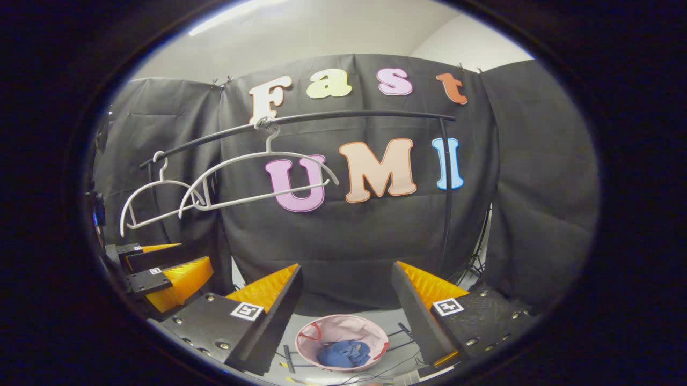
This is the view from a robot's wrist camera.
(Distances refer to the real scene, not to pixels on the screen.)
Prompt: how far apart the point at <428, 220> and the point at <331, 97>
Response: 87.4 centimetres.

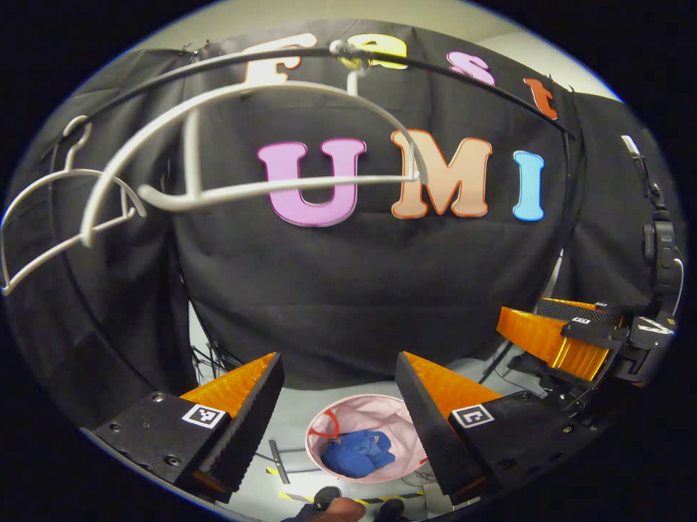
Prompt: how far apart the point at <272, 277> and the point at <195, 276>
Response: 28.5 centimetres.

